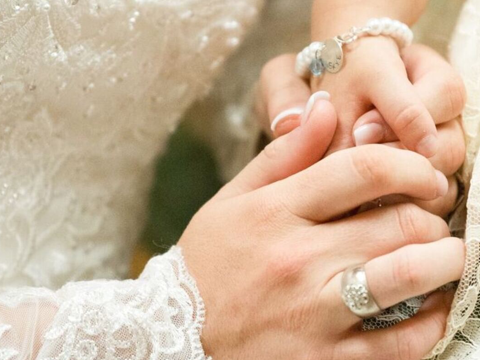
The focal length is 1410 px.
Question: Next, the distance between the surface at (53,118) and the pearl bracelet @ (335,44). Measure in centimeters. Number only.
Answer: 13.0

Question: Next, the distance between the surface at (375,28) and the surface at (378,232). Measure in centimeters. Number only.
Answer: 9.6

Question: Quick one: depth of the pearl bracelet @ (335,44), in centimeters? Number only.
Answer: 59.0

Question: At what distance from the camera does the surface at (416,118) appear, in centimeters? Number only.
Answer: 54.8

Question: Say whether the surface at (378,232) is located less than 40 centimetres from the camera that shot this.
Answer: no

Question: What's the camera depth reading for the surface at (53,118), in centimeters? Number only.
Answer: 61.5

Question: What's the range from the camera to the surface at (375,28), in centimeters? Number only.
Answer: 59.0

